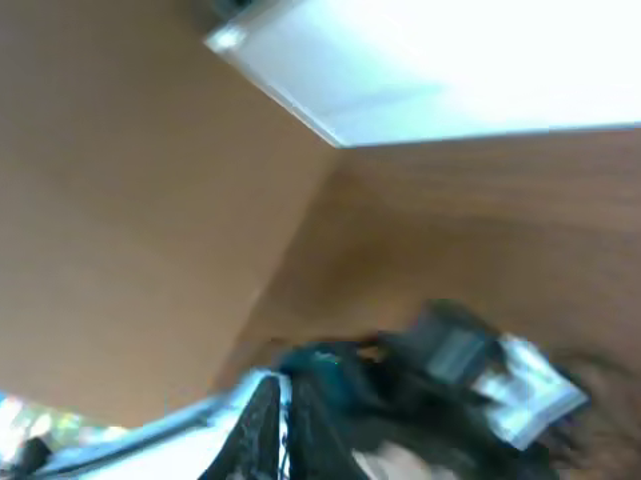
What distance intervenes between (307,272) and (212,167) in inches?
12.11

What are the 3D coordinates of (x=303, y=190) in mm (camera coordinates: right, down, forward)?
(-42, -121, 1045)

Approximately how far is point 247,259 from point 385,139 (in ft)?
1.355

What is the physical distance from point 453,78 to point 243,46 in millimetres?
438

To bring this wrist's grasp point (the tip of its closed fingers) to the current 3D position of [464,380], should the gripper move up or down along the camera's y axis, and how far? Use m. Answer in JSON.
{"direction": "down", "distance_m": 0.063}

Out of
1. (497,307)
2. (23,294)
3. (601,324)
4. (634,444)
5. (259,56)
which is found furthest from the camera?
(259,56)

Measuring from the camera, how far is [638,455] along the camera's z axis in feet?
1.381

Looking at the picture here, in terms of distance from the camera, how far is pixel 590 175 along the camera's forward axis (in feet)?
1.957

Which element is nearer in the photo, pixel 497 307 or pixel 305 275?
pixel 497 307

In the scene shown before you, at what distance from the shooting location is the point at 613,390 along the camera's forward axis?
0.460 meters

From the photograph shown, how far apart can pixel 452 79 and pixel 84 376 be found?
0.885 m

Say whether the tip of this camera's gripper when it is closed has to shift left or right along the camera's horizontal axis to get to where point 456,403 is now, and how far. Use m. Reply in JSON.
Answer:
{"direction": "right", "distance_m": 0.102}

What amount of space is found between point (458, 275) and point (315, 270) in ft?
1.132

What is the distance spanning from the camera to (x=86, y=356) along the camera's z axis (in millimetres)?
851

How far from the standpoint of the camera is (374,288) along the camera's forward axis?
778 millimetres

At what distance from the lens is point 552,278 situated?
22.15 inches

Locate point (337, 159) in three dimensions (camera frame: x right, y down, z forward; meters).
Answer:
(0.039, -0.201, 1.082)

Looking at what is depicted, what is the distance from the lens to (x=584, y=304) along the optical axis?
520 millimetres

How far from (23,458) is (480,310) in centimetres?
54.0

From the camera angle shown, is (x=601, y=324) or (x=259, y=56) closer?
(x=601, y=324)

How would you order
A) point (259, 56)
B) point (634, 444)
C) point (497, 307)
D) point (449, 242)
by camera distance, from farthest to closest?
point (259, 56) → point (449, 242) → point (497, 307) → point (634, 444)

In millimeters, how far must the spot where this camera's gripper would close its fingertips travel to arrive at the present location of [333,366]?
220

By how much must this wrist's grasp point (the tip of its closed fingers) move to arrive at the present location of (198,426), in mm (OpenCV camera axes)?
(-76, 92, 194)

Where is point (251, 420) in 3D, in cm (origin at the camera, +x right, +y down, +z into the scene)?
(-1.1, 3.0, 7.1)

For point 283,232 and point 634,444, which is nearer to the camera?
point 634,444

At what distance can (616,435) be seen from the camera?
0.440 m

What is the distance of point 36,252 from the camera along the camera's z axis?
2.546 ft
